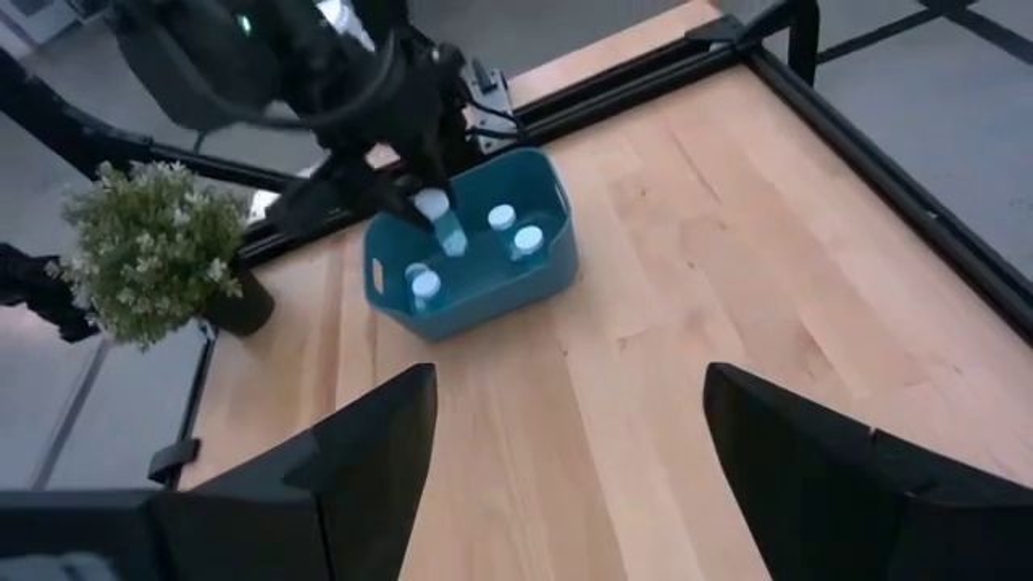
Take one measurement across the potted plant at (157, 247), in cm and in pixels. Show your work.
Real size ≈ 16.8 cm
Opposite edges: (145, 164), (169, 330)
Size in pixels = sqrt((169 - 145)^2 + (330 - 164)^2) = 168 px
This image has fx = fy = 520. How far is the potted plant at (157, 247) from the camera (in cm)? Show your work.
Depth = focal length * real size / size in pixels = 520 * 16.8 / 168 = 52.0 cm
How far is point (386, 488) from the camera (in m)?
0.077
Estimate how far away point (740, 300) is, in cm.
43.2
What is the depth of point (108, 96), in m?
3.486
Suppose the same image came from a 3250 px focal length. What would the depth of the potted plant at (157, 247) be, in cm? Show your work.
Depth = focal length * real size / size in pixels = 3250 * 16.8 / 168 = 325.0 cm
